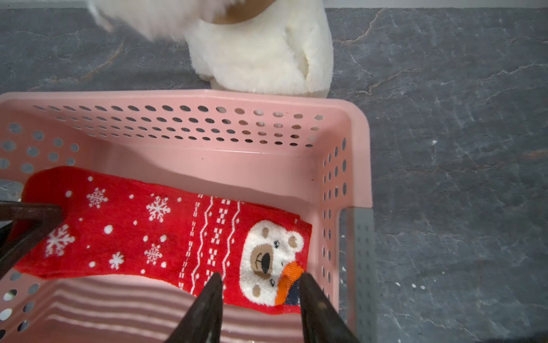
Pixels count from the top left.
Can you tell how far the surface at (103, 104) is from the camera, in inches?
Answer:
About 6.1 in.
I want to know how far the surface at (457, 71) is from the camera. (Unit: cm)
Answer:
About 21.2 cm.
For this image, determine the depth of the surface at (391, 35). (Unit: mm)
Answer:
About 229 mm.
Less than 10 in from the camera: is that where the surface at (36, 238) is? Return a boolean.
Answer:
True
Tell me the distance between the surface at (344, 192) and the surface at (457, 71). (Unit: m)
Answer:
About 0.214 m.
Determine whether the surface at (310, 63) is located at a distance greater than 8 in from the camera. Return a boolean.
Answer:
False
